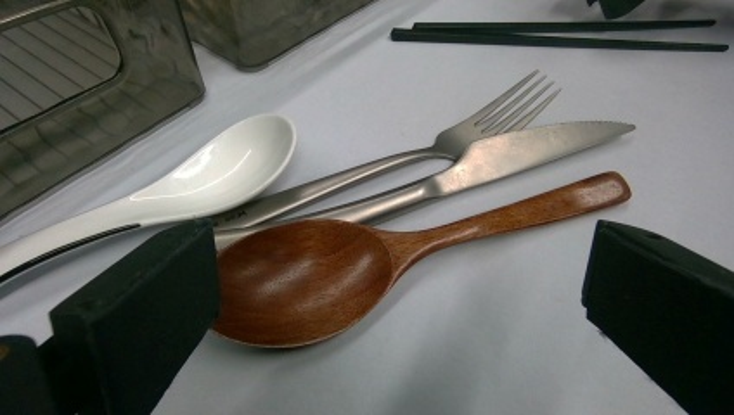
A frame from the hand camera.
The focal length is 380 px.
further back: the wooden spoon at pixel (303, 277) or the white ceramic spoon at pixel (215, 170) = The white ceramic spoon
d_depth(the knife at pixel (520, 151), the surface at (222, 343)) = 5.4 cm
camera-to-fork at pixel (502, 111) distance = 20.6 cm
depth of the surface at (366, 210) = 15.3 cm
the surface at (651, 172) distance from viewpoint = 18.6 cm
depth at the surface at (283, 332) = 11.8 cm
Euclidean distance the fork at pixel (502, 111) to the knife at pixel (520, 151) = 3.9 cm
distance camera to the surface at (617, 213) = 16.8 cm
